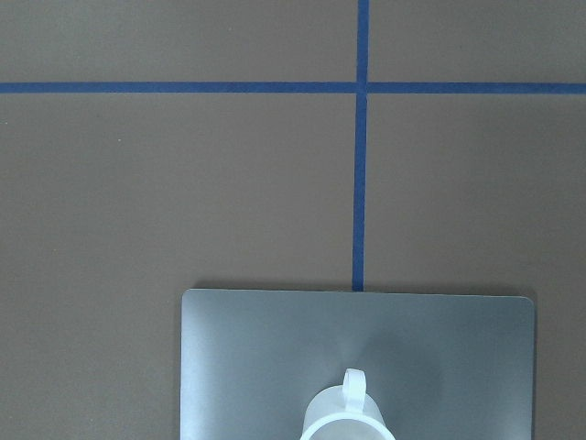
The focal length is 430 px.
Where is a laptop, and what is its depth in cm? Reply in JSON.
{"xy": [265, 366], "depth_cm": 37.4}
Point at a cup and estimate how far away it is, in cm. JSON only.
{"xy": [348, 417], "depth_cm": 30.5}
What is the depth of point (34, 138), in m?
0.397
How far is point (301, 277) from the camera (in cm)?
38.2
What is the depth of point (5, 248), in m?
0.399
